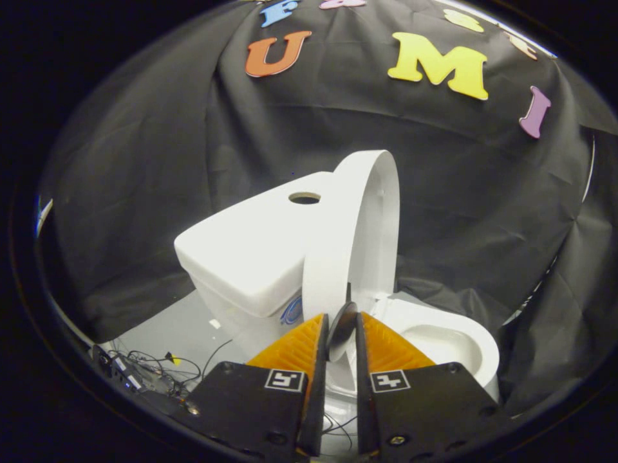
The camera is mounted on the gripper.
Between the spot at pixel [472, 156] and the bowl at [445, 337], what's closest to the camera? The bowl at [445, 337].
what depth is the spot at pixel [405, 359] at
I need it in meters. About 0.076 m.
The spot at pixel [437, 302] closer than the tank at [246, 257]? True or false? False.
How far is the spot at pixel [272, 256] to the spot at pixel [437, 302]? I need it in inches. That's roughly 46.8 in.
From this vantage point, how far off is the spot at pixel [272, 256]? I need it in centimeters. 17.9 cm.
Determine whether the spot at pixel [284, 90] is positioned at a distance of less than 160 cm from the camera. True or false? True.
